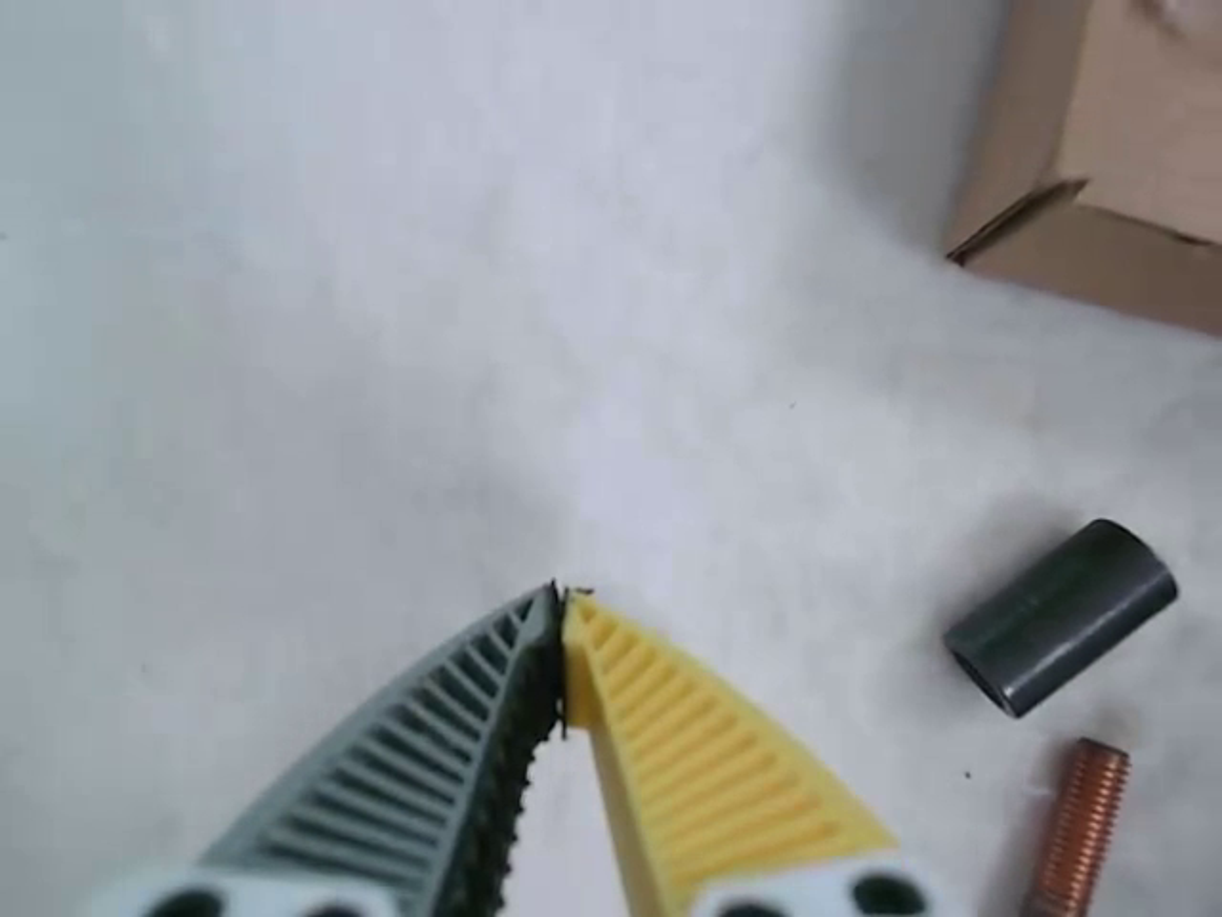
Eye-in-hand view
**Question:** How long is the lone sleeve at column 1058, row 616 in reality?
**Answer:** around 3.5 cm

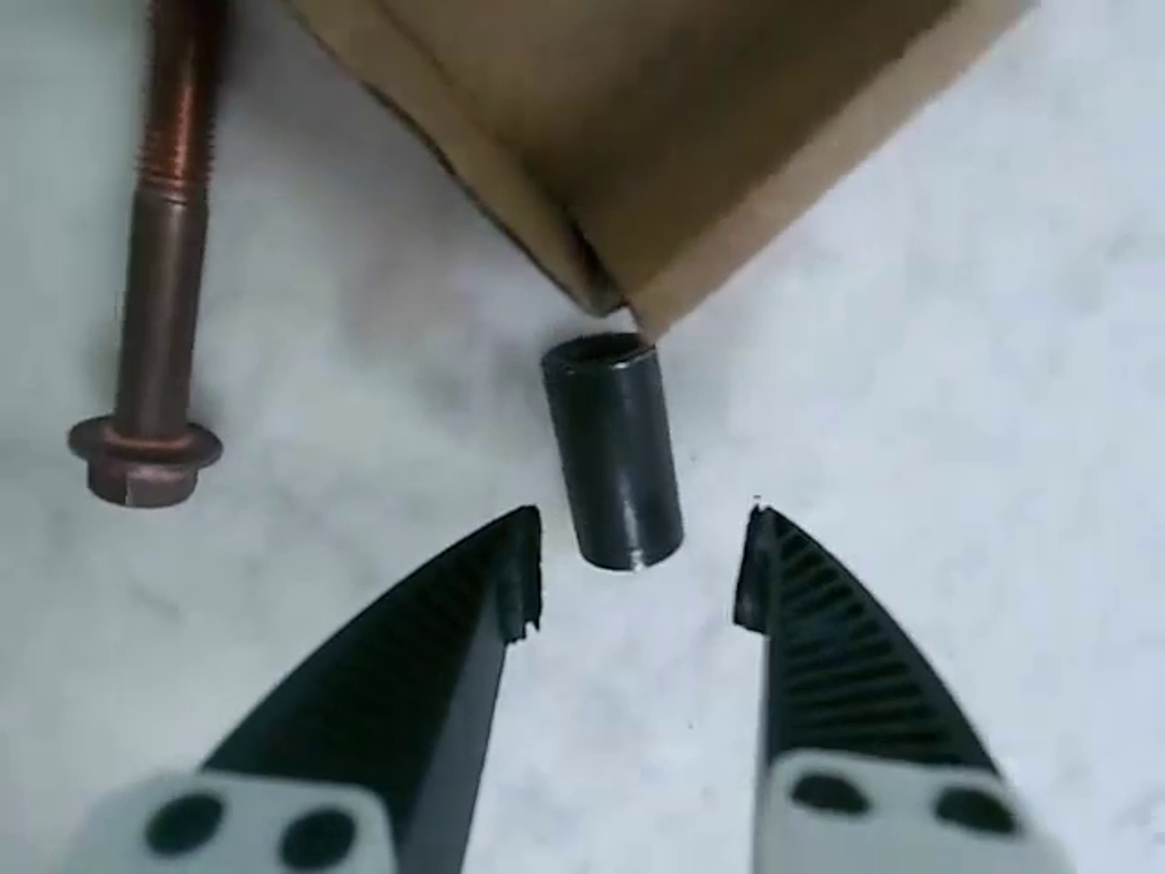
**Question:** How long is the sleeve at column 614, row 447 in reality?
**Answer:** around 4.0 cm

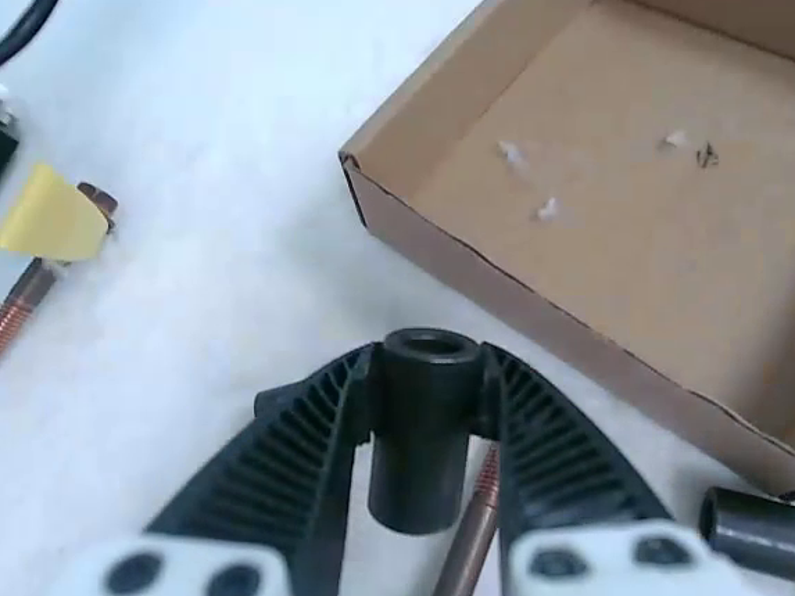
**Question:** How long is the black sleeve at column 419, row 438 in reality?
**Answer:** around 4.0 cm

